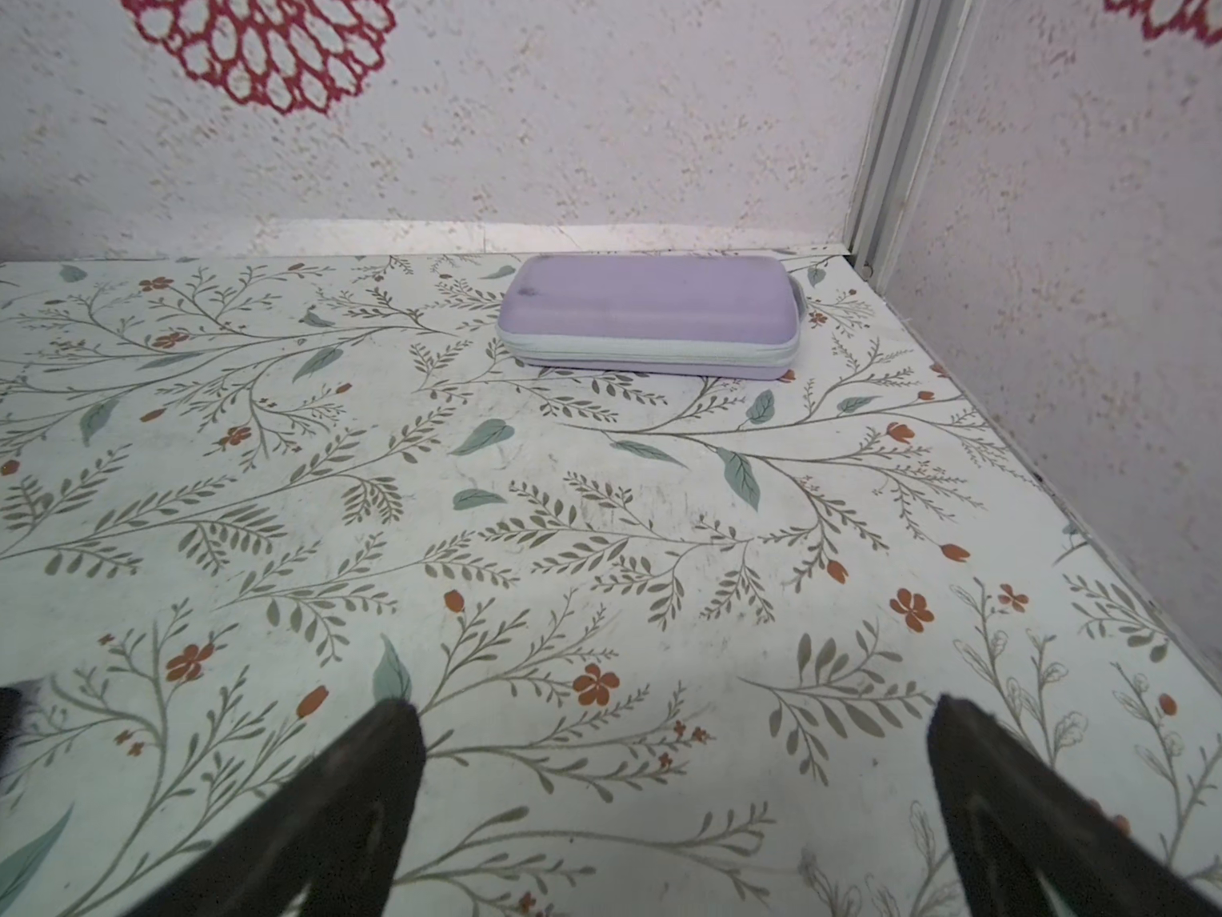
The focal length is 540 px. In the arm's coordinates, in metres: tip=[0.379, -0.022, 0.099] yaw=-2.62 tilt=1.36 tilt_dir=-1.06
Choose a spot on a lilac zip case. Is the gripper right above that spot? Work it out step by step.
Lilac zip case: pixel (647, 318)
Spot straight below the gripper: (664, 888)
Error right in the picture ≈ -0.017 m
Error up in the picture ≈ 0.243 m
Picture right, in the arm's axes = (cos(yaw), sin(yaw)) = (cos(-2.62), sin(-2.62)) = (-0.867, -0.498)
Picture up, in the arm's axes = (-sin(yaw), cos(yaw)) = (0.498, -0.867)
Move = error right × picture right + error up × picture up = -0.017 × (-0.867, -0.498) + 0.243 × (0.498, -0.867) = (0.136, -0.202) m
Goal = tip + move = (0.379, -0.022) + (0.136, -0.202) = (0.515, -0.224) m
Length of the move = √(0.136² + (-0.202)²) = 0.244 m
Lined up (within 0.02 m)? 0.244 ≥ 0.02, so no
